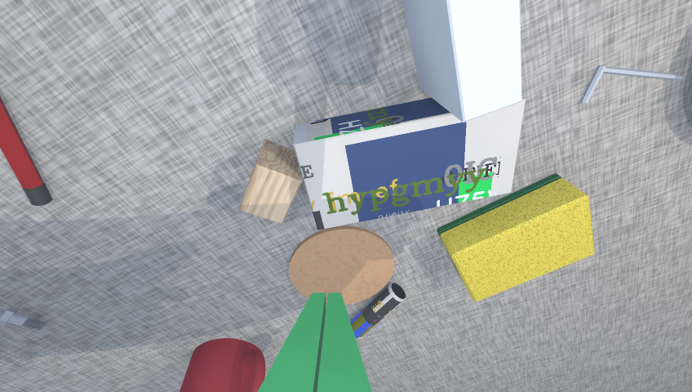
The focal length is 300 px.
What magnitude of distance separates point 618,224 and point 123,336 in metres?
0.460

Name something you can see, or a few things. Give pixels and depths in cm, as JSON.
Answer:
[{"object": "battery", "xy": [377, 309], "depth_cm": 27.3}, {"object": "bolt", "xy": [20, 319], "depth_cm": 24.9}, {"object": "hex key", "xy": [626, 72], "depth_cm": 18.9}, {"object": "box", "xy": [404, 160], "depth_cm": 17.4}, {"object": "block", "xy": [272, 183], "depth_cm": 16.9}, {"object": "sponge", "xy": [520, 237], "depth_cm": 21.6}]

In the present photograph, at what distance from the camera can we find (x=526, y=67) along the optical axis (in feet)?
0.607

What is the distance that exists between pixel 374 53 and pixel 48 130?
7.75 inches

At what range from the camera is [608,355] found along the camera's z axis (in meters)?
0.394

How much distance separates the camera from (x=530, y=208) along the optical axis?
216 millimetres

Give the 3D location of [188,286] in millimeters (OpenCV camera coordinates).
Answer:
(-134, 77, 257)

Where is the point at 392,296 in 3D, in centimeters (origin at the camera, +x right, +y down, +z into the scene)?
(4.1, 8.8, 26.5)

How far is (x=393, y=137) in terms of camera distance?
0.165 m

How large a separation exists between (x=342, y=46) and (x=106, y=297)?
0.276 meters

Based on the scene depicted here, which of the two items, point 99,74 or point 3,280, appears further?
point 3,280

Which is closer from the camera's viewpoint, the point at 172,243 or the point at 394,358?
the point at 172,243

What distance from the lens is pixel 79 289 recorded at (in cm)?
24.8

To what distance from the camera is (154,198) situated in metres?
0.209

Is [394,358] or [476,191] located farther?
[394,358]

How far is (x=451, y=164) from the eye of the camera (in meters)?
0.178

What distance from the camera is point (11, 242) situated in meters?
0.217

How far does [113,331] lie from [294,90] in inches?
11.11
